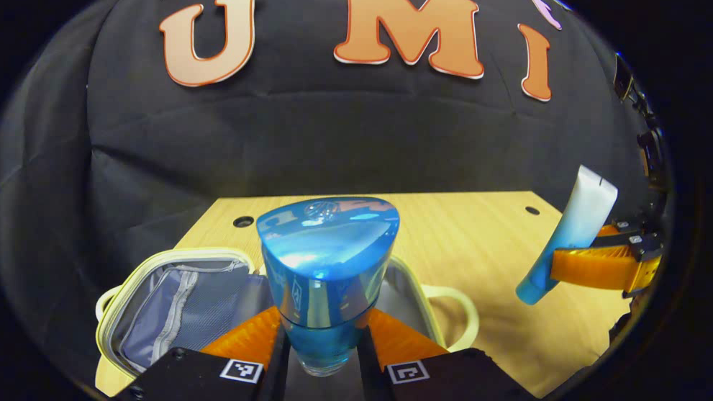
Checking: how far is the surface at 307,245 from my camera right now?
70 mm
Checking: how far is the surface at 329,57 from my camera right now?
431 mm
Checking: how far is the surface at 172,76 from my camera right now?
369 mm
